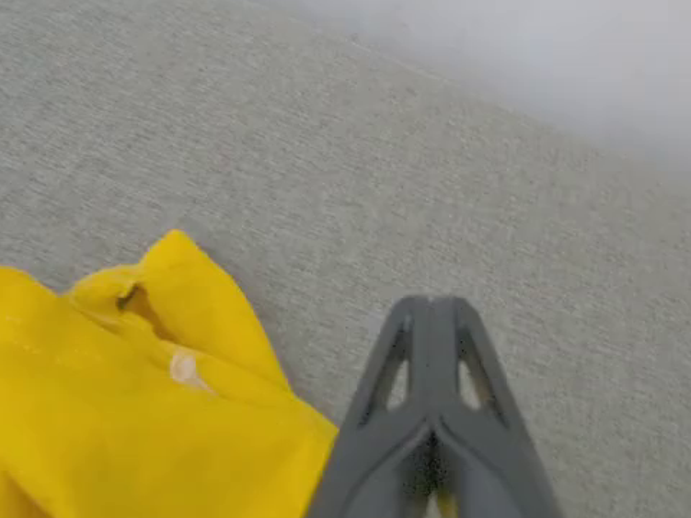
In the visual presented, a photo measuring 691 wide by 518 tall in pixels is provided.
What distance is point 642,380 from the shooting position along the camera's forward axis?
249 millimetres

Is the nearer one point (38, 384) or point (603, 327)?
point (38, 384)

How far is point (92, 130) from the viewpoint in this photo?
26.2 cm

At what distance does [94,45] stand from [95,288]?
130mm

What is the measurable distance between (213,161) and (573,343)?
0.146 meters

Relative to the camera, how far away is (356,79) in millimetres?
309

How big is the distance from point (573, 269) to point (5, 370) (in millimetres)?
194

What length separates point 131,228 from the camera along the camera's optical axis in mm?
242

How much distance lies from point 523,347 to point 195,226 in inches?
4.72

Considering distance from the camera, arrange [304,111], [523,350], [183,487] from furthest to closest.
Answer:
1. [304,111]
2. [523,350]
3. [183,487]

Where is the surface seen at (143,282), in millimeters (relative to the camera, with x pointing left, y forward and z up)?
(57, 211, -7)

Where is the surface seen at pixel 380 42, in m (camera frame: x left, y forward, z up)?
(-0.021, 0.438, 0.135)

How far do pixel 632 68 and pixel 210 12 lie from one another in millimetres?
228

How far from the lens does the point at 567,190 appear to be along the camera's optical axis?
29.7 cm

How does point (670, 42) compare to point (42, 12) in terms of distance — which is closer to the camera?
point (42, 12)

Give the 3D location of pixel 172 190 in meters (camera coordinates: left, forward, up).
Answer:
(0.060, 0.254, 0.024)

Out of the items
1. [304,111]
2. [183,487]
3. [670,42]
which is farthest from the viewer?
[670,42]

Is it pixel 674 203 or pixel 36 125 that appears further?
pixel 674 203

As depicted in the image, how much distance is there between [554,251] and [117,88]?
7.00 inches

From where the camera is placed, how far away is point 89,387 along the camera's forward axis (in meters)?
0.165

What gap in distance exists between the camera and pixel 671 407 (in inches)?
9.64

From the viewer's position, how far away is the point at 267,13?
0.330 m

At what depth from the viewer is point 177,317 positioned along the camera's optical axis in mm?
209
